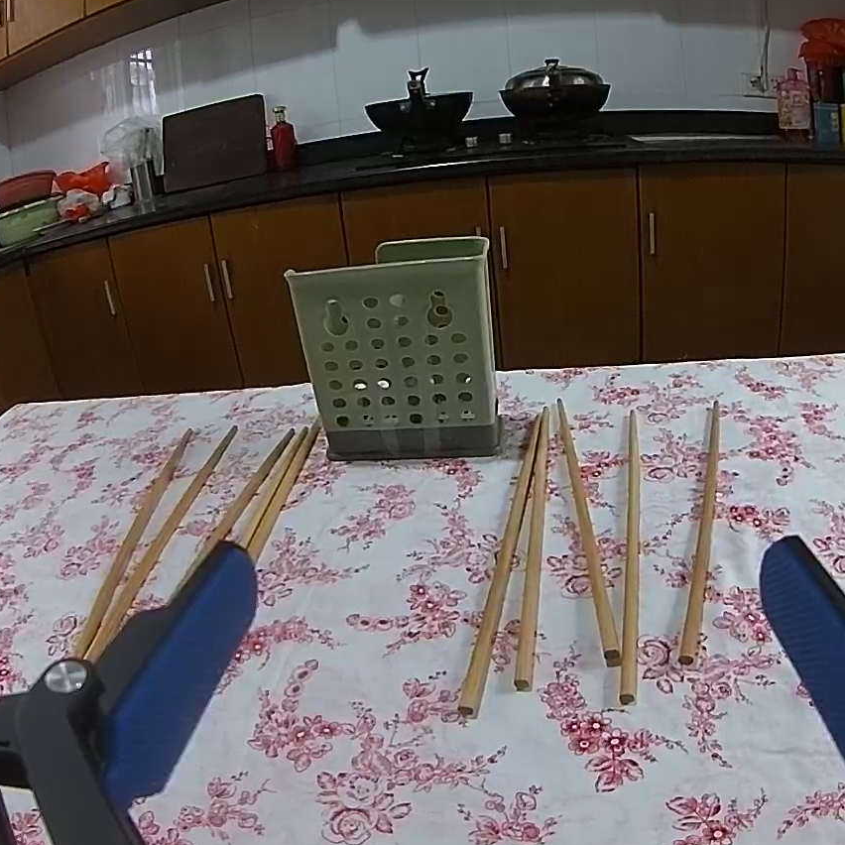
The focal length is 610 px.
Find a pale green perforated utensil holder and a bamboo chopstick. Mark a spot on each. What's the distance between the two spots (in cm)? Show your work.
Pale green perforated utensil holder: pixel (400, 351), depth ≈ 40.2 cm
Bamboo chopstick: pixel (581, 503), depth ≈ 36.9 cm
Offset in the image plane ≈ 15.1 cm
Depth offset = 40.2 − 36.9 = 3.3 cm
Distance = √(offset in the image plane² + depth offset²) = √(15.1² + 3.3²) = 15.5 cm
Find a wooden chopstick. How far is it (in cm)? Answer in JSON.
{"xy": [476, 673], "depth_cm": 25.1}
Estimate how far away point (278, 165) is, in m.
1.899
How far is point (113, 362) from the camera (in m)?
1.642
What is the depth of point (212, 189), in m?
1.737
